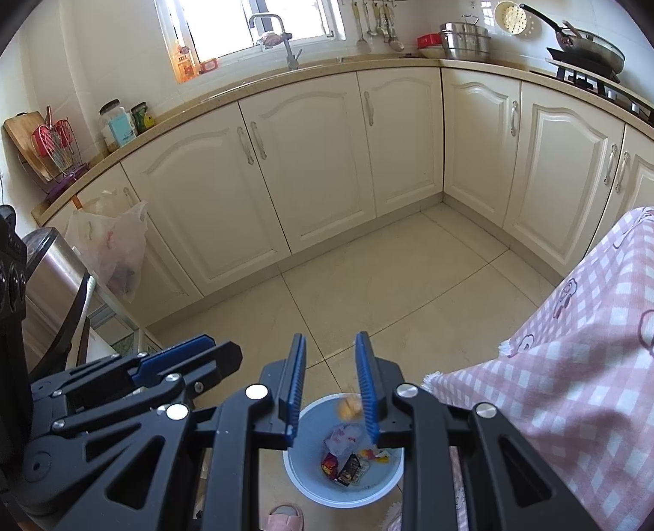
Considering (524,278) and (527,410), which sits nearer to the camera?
(527,410)

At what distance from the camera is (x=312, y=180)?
94.9 cm

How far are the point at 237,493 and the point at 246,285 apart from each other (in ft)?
3.677

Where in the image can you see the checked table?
(583, 375)

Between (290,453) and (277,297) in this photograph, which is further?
(277,297)

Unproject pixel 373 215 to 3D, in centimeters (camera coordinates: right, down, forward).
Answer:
(21.1, -23.0, 117.4)

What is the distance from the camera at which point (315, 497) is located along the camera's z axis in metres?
0.339

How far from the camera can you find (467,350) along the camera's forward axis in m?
0.739

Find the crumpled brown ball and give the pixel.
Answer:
(350,410)

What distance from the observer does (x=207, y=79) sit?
96.3 centimetres

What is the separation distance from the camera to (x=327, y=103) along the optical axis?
77.8 centimetres

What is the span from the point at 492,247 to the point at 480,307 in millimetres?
355

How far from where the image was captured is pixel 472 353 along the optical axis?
727 mm

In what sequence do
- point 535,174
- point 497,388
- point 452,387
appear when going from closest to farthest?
point 497,388 → point 452,387 → point 535,174

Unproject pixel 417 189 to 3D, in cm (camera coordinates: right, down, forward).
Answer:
(44.0, -37.0, 119.2)

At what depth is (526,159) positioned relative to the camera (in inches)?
27.73

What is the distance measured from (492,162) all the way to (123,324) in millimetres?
1453

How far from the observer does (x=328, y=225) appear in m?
1.110

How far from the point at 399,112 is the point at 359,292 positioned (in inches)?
29.33
